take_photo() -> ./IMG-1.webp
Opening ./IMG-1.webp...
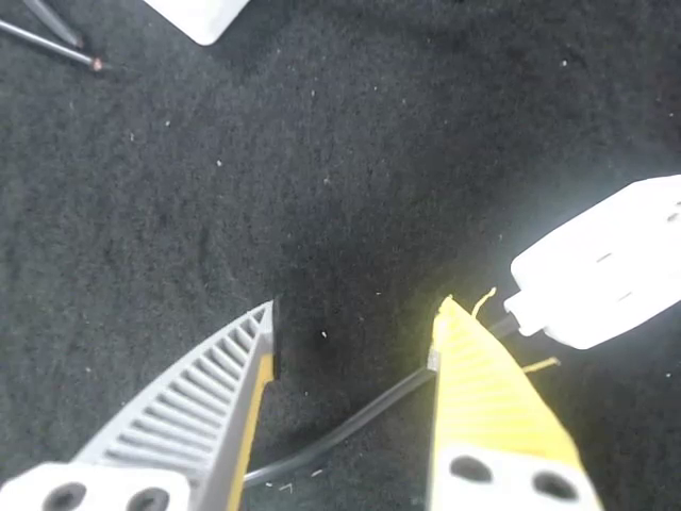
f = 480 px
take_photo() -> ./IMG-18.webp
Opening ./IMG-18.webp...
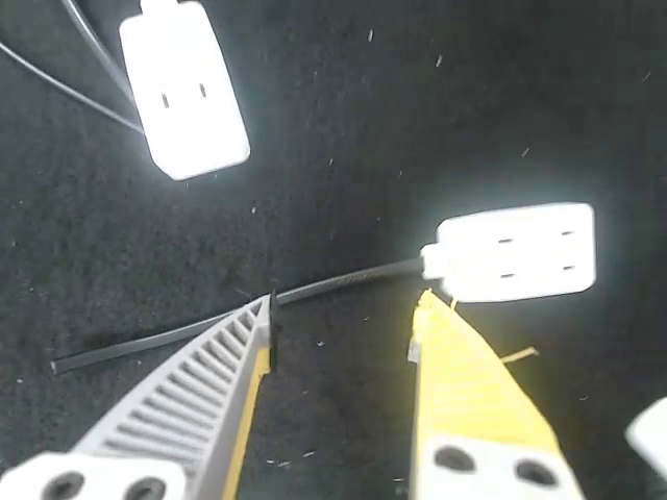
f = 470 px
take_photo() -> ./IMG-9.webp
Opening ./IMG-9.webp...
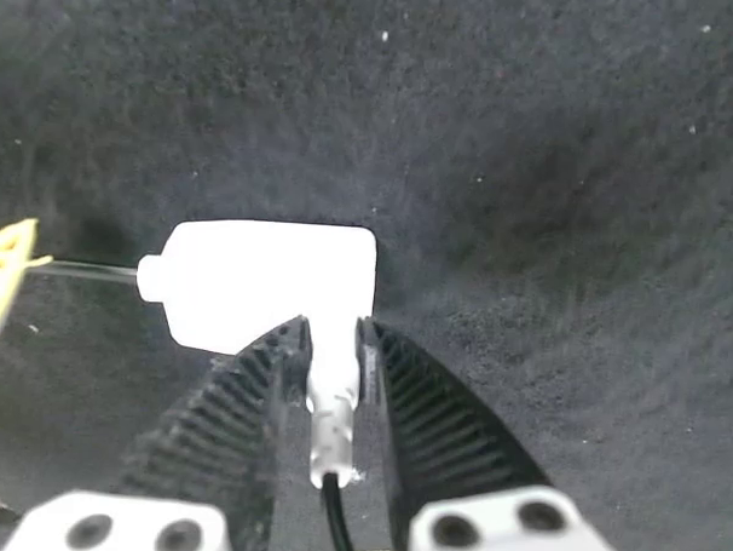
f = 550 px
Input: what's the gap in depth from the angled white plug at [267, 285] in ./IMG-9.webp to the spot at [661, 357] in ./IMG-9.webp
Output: Around 0.9 in
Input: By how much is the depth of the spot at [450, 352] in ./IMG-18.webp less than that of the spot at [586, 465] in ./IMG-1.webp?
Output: 1.8 in
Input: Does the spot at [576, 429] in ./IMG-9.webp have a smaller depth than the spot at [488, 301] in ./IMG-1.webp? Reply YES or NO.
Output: NO
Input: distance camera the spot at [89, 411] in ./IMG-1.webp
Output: Around 5.3 in
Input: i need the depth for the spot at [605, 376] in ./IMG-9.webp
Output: Around 6.2 in
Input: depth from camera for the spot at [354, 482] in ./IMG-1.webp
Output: Around 5.5 in
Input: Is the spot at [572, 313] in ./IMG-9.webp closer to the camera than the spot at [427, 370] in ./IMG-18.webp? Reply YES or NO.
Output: NO
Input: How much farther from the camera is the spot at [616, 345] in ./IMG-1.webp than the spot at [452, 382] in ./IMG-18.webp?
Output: 2.1 in
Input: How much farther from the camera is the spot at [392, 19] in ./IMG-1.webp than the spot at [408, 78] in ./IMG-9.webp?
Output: 1.5 in
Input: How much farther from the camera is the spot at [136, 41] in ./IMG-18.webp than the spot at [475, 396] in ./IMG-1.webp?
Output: 2.4 in
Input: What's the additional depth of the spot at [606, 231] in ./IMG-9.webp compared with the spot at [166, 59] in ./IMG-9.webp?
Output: Around 0.8 in
